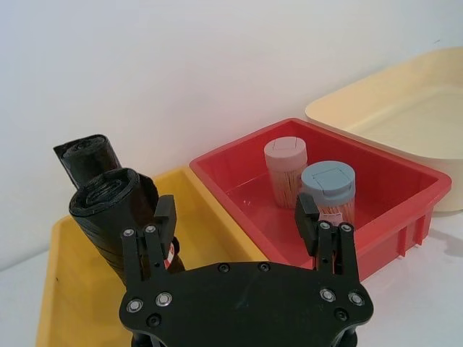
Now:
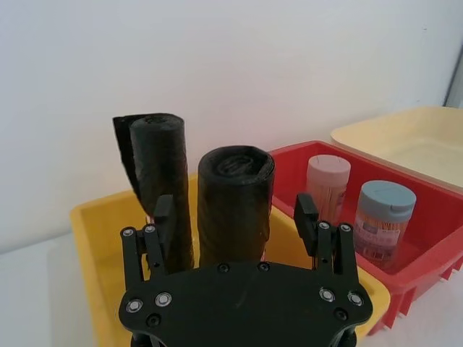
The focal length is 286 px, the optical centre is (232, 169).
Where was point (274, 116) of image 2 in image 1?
[244, 102]
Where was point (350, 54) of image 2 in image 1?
[322, 16]
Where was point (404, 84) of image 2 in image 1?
[406, 30]
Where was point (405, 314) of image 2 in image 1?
hidden
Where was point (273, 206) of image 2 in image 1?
[218, 201]
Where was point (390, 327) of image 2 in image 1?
hidden
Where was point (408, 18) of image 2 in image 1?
out of view
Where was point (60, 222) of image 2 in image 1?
hidden
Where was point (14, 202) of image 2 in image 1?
[20, 222]
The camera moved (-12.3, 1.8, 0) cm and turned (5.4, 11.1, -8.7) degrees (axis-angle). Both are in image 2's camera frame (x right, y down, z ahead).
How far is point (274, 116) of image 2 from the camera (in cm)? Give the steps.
In image 1: (244, 102)
Lens distortion: small
Corrected for the turn = (244, 102) rotated by (-5.4, -11.1, 8.7) degrees = (197, 128)
Disparity in x = 197 - 274 = -77 px
Pixels from centre = 197 - 232 = -35 px
Depth = (focal length * move right - pixels from centre * move ahead) / disparity = (286 * (-12.3) - (-35) * 0) / (-77) = (-3517.8 - 0) / (-77) = -3517.8 / (-77) = 45.7 cm
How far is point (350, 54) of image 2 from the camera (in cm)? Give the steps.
In image 1: (322, 16)
Lens distortion: small
Corrected for the turn = (322, 16) rotated by (-5.4, -11.1, 8.7) degrees = (280, 65)
Disparity in x = 280 - 350 = -70 px
Pixels from centre = 280 - 232 = 48 px
Depth = (focal length * move right - pixels from centre * move ahead) / disparity = (286 * (-12.3) - 48 * 0) / (-70) = (-3517.8 - 0) / (-70) = -3517.8 / (-70) = 50.3 cm
